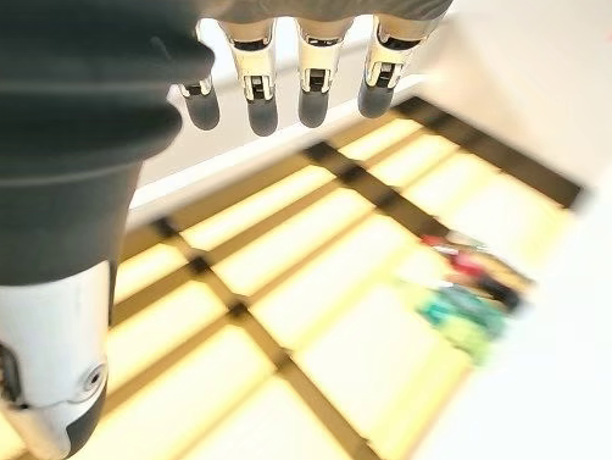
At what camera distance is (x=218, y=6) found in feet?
0.205

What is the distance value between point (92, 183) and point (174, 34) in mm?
26

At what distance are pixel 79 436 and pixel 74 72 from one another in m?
0.069

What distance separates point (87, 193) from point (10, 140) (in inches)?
0.47

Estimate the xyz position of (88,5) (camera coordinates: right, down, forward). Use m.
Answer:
(-0.027, -0.028, 0.046)

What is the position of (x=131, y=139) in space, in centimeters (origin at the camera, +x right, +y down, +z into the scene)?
(-2.7, -1.4, 5.6)

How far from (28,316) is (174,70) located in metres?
0.046

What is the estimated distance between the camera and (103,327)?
0.070 meters

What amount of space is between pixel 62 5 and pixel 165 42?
0.014m

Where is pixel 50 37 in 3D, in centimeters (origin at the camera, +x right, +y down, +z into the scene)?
(-3.2, -2.4, 4.5)

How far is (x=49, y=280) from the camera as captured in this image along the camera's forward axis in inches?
2.27

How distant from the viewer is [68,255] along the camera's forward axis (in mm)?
58

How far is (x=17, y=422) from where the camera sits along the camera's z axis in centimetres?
6.5

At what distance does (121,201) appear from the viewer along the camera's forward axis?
2.45 inches

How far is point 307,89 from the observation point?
0.582 ft

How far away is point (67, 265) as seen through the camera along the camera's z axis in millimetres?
58

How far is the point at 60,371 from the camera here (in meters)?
0.064
